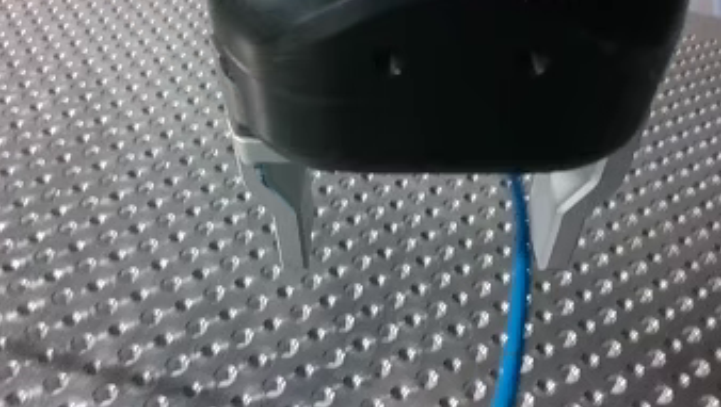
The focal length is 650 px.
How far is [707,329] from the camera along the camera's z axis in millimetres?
308

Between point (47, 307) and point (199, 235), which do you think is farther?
point (199, 235)

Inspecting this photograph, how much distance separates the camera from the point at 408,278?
1.028 ft

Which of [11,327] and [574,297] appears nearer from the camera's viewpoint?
[11,327]

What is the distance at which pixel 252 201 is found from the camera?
1.133ft

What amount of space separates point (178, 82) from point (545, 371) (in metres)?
0.29

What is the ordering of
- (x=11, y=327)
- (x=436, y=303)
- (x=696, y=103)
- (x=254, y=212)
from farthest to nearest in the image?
(x=696, y=103) > (x=254, y=212) > (x=436, y=303) > (x=11, y=327)

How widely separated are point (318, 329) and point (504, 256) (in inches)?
4.27

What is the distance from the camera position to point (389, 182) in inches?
14.55

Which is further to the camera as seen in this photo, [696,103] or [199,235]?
[696,103]

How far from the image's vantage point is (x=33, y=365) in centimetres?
25.6

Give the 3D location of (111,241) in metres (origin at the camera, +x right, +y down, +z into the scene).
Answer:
(-0.119, 0.018, 0.314)

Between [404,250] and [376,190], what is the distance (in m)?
0.05

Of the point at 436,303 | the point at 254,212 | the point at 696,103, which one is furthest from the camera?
the point at 696,103

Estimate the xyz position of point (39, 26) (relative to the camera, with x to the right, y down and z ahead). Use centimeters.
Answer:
(-22.7, -12.5, 46.6)

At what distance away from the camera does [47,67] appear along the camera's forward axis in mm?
426

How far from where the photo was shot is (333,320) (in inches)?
11.36

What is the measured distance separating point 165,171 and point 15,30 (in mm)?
196

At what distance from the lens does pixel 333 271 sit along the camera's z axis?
31.1cm

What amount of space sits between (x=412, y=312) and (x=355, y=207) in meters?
0.08

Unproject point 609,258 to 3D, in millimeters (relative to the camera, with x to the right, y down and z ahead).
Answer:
(131, 29, 340)

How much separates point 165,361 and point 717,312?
0.27 metres

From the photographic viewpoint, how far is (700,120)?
1.538 feet
